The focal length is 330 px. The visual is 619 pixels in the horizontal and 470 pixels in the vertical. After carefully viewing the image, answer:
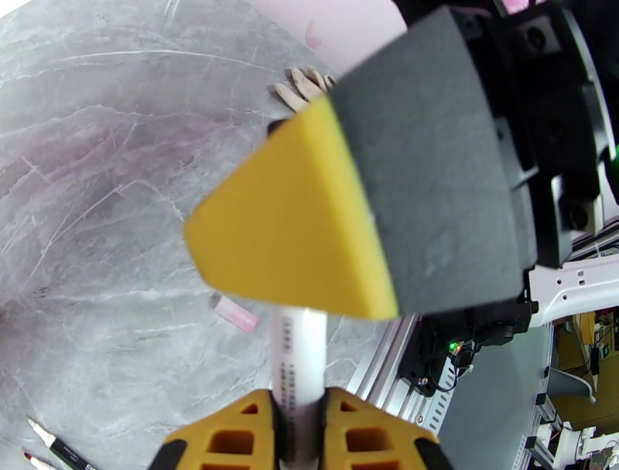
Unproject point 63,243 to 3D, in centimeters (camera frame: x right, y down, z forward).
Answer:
(-19.7, 0.0, 21.1)

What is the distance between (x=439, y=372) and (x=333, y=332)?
0.547ft

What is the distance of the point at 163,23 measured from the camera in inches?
13.05

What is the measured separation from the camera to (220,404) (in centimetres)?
23.9

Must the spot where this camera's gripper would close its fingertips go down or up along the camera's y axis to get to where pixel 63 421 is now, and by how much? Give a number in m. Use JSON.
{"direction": "down", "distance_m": 0.091}

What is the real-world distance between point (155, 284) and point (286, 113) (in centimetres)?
26.1

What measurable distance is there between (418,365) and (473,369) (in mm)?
149

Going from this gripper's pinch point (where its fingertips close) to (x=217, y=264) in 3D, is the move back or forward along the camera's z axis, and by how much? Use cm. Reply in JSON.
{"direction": "back", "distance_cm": 3.0}

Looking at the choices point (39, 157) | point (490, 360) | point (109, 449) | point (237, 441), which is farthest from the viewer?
point (490, 360)

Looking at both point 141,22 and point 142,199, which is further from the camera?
point 141,22

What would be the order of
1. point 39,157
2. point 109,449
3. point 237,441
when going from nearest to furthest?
point 237,441 → point 109,449 → point 39,157

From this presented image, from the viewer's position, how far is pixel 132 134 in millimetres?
271

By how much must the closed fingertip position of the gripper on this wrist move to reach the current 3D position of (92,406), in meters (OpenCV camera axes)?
(-0.166, 0.079, 0.093)

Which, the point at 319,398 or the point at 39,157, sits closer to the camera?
the point at 319,398

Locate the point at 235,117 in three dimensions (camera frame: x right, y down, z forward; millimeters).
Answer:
(-76, -143, 342)

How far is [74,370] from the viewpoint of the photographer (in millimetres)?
186

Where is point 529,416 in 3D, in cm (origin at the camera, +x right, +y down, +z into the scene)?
(51.1, 38.8, 49.7)

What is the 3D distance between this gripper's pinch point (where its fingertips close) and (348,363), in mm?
241

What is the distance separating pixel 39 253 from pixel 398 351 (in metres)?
0.38

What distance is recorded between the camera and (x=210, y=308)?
264 millimetres

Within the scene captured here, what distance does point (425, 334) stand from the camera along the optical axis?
37.2cm

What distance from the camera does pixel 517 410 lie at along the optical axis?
18.46 inches

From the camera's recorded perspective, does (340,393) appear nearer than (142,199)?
Yes

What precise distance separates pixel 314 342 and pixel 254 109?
34.5 cm

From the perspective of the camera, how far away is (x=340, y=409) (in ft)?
0.26

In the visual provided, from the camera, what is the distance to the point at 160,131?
0.29 m

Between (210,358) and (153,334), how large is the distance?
0.170 ft
